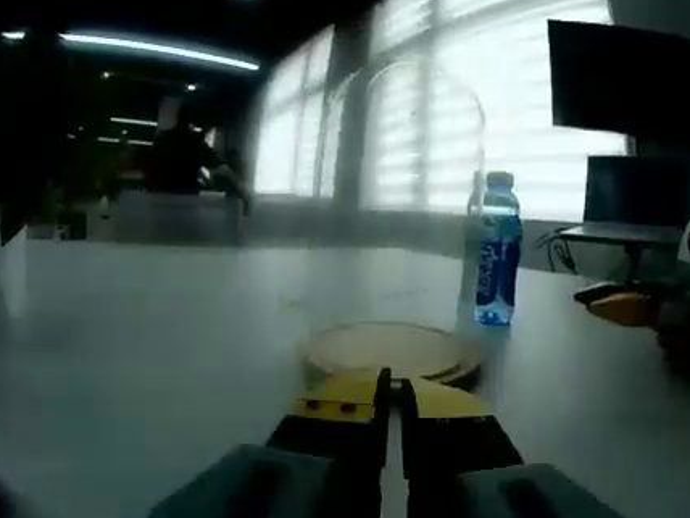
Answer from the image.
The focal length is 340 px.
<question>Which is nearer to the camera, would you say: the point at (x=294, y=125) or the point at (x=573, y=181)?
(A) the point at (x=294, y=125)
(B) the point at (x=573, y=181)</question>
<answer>B</answer>
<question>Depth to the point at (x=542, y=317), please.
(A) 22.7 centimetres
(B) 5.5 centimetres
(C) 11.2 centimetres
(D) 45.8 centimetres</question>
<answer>D</answer>
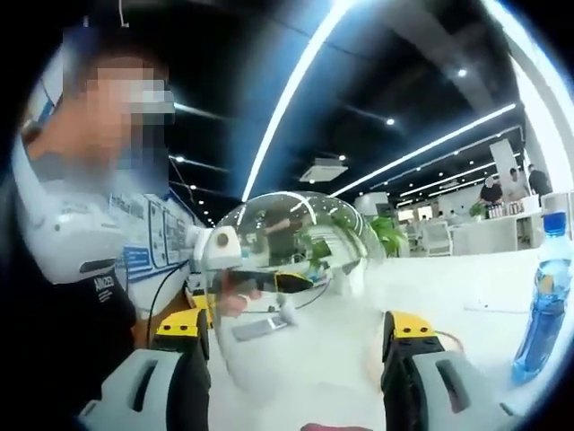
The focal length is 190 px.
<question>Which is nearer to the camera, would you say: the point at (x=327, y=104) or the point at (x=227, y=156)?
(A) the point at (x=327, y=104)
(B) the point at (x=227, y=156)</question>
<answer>A</answer>
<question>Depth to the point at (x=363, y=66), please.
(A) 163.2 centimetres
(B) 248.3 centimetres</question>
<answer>A</answer>
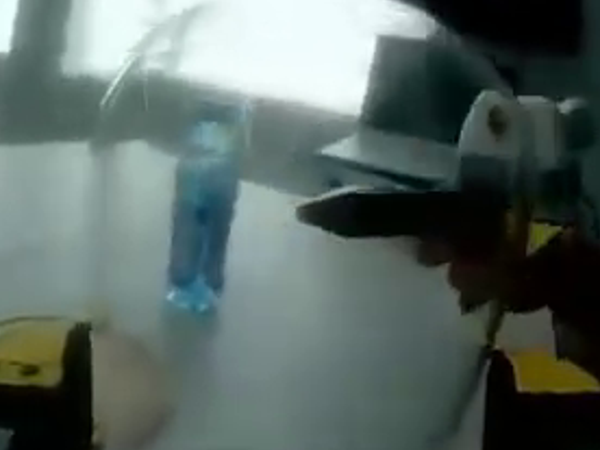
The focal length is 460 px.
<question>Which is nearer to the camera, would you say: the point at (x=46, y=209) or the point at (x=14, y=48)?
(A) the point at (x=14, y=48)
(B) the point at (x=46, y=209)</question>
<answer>B</answer>
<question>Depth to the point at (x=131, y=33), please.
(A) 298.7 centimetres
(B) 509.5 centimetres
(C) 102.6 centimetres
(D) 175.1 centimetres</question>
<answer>D</answer>
